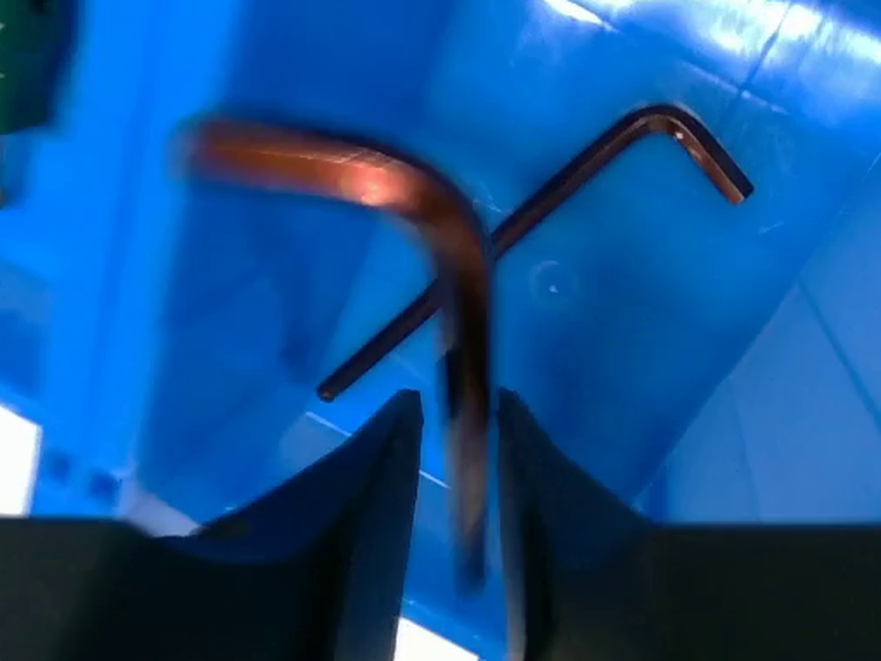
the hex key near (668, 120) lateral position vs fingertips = right: 6 cm
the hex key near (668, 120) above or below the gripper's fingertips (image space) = above
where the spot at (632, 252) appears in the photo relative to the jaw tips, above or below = above
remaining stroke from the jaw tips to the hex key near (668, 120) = 8 cm
